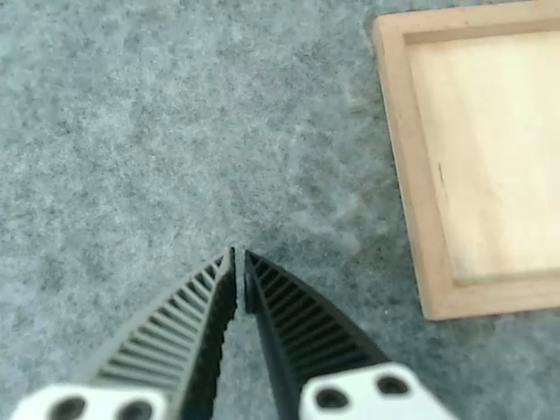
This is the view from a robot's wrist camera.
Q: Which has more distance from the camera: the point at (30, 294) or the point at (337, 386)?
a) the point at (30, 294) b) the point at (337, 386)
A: a
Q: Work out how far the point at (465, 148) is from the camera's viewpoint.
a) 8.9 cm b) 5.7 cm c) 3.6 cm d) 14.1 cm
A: d
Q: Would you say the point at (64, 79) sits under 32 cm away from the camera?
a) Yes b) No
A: a
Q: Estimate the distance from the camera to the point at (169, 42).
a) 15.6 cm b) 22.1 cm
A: a
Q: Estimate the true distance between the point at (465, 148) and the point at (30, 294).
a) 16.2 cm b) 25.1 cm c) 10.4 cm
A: a
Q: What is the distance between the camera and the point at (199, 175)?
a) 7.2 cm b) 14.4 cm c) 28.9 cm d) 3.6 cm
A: b
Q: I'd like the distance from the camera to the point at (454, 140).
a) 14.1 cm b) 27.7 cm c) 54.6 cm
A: a
